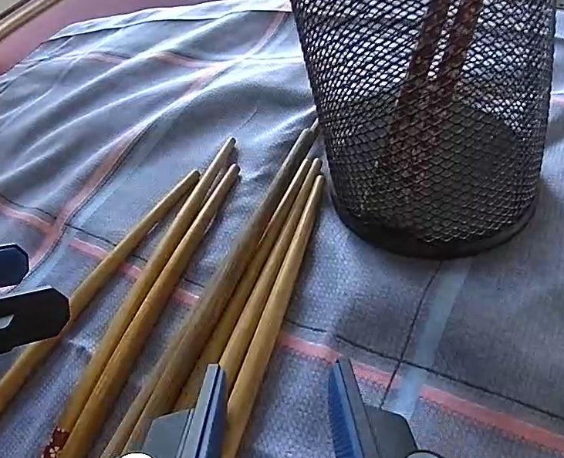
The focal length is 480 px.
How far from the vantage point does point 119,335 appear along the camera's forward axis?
155 millimetres

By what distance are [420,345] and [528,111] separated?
7.4cm

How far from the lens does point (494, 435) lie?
106 millimetres

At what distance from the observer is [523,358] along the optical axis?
0.117m

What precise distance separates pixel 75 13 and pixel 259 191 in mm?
615

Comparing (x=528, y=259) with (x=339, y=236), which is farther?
(x=339, y=236)

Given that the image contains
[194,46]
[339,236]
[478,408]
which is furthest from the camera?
[194,46]

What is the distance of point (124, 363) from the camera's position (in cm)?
14.5

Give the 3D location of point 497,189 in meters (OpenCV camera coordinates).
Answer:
(0.066, -0.013, 0.134)

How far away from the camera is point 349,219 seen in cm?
16.6

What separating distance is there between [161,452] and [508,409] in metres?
0.089

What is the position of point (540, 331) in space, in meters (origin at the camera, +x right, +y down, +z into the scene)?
(0.076, 0.029, 0.122)

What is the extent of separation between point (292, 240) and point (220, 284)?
3.0 centimetres

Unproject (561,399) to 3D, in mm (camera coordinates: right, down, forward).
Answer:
(76, 45, 107)

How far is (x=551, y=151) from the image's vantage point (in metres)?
0.171

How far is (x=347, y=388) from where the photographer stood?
0.099 metres

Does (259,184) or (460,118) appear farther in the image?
(259,184)

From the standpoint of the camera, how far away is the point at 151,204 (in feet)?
0.668

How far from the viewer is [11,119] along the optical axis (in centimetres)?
31.6

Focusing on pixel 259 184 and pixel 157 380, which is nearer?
pixel 157 380

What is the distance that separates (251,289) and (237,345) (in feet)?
0.073

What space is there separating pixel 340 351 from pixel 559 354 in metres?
0.065

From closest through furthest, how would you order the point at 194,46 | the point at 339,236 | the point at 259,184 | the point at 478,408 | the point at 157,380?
the point at 478,408 → the point at 157,380 → the point at 339,236 → the point at 259,184 → the point at 194,46
